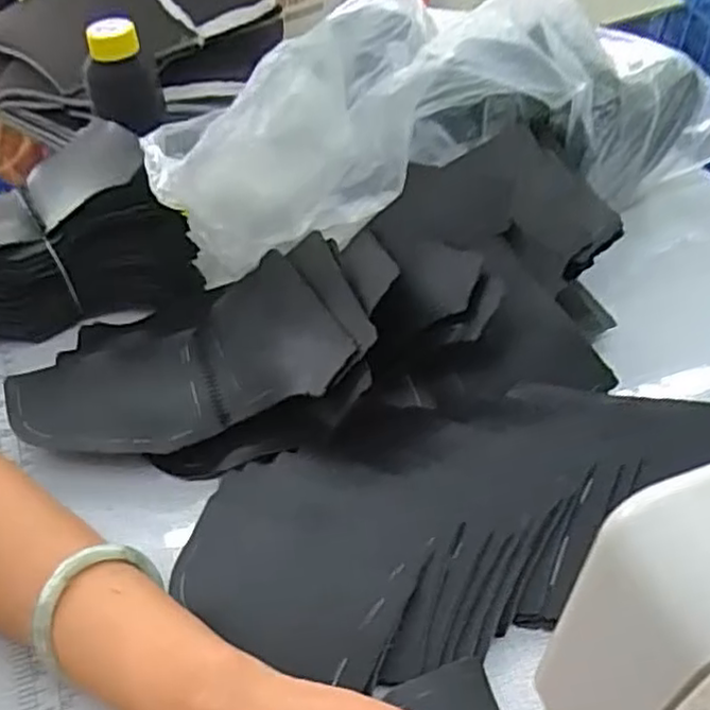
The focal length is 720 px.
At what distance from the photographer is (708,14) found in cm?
146.6

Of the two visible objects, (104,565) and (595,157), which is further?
(595,157)

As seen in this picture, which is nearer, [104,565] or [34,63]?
[104,565]

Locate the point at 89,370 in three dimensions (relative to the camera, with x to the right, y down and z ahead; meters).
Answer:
(-0.151, 0.010, 0.404)

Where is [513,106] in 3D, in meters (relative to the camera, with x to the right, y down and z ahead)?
(0.088, -0.136, 0.480)

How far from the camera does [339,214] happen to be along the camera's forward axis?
16.12 inches

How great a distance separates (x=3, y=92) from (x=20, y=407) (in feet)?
0.92

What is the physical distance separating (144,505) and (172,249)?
16.2 centimetres

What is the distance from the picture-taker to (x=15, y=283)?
427mm

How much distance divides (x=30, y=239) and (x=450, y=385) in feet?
0.84

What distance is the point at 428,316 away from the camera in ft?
1.19

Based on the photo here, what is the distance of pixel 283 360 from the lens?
371 mm

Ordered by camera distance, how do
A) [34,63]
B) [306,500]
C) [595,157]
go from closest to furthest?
[306,500]
[595,157]
[34,63]

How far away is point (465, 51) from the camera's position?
0.40 metres

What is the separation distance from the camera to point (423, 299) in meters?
0.37

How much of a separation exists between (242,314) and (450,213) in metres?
0.12

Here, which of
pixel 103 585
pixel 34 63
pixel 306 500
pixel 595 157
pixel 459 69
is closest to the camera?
pixel 103 585

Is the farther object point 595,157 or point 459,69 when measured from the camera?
point 595,157

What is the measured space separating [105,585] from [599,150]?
14.33 inches

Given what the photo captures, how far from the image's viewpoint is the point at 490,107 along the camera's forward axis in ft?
1.57

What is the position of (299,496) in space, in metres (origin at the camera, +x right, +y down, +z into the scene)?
(-0.028, 0.070, 0.347)

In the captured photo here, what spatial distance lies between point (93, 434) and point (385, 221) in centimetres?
19.3

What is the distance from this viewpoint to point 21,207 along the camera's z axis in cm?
44.3
